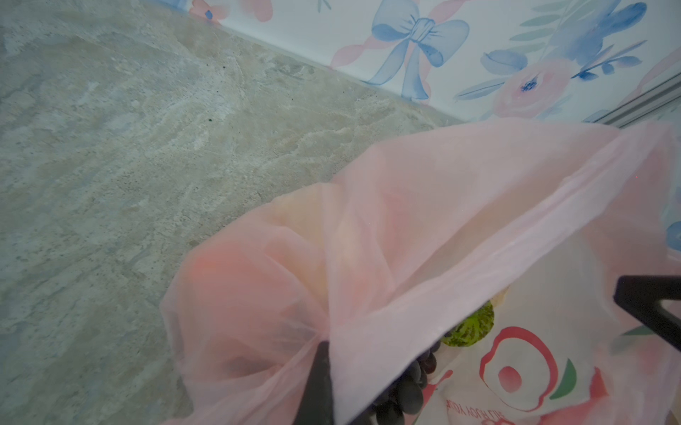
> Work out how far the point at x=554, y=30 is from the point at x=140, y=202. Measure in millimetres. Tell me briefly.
Somewhere around 555 millimeters.
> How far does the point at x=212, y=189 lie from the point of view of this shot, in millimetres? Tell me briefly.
About 204 millimeters from the camera.
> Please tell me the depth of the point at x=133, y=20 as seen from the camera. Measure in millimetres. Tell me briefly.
Roughly 230 millimeters from the viewpoint.
